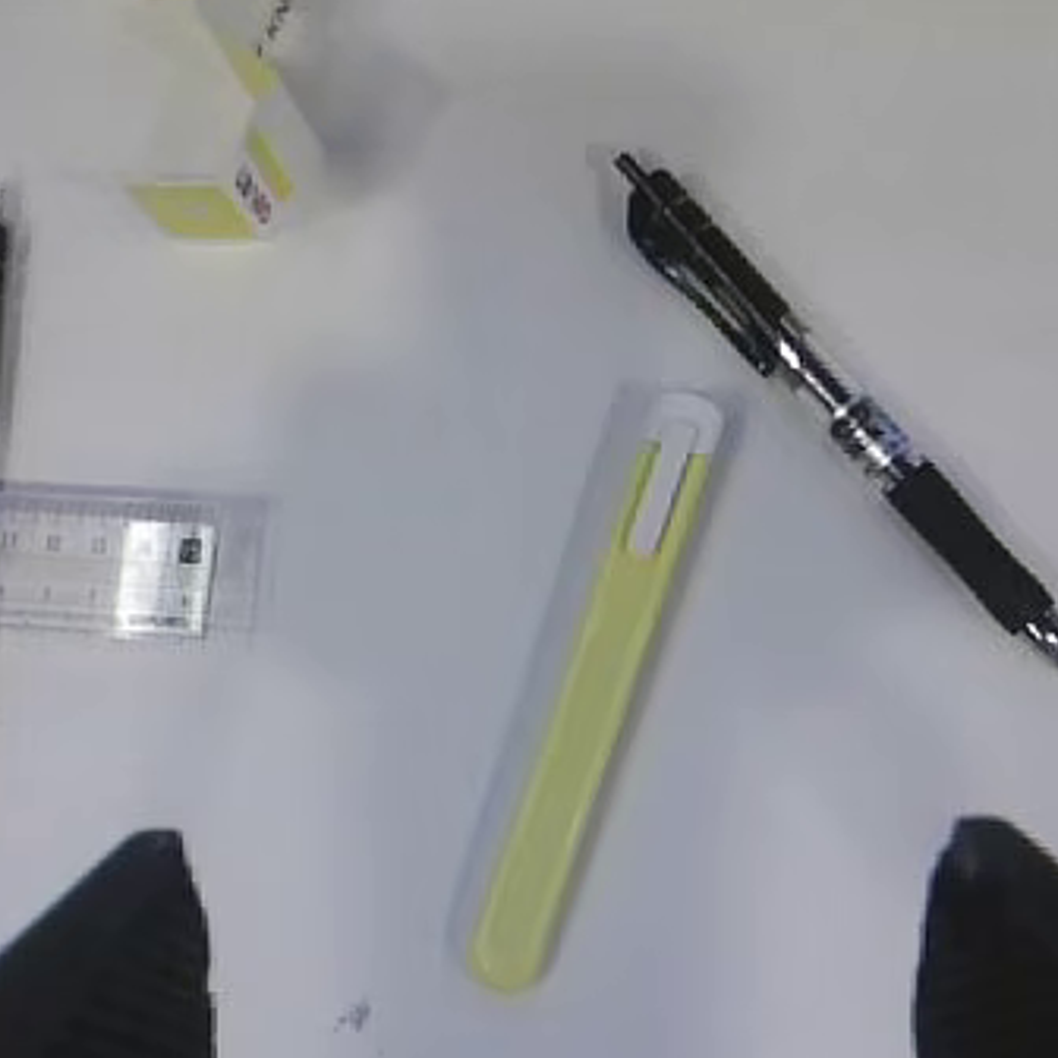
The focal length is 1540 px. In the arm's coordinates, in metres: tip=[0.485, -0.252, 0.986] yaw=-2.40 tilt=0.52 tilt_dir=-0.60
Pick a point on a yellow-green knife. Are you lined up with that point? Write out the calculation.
Yellow-green knife: pixel (593, 681)
Spot straight below the gripper: (655, 741)
Gap right in the picture: about -0.013 m
Gap up in the picture: about 0.013 m
Picture right, in the arm's axes = (cos(yaw), sin(yaw)) = (cos(-2.40), sin(-2.40)) = (-0.737, -0.675)
Picture up, in the arm's axes = (-sin(yaw), cos(yaw)) = (0.675, -0.737)
Move = gap right * picture right + gap up * picture up = -0.013 * (-0.737, -0.675) + 0.013 * (0.675, -0.737) = (0.018, -0.001) m
Target = tip + move = (0.485, -0.252) + (0.018, -0.001) = (0.503, -0.253) m
Distance to move = sqrt(0.018^2 + (-0.001)^2) = 0.018 m
Lined up (within 0.02 m)? 0.018 < 0.02, so yes
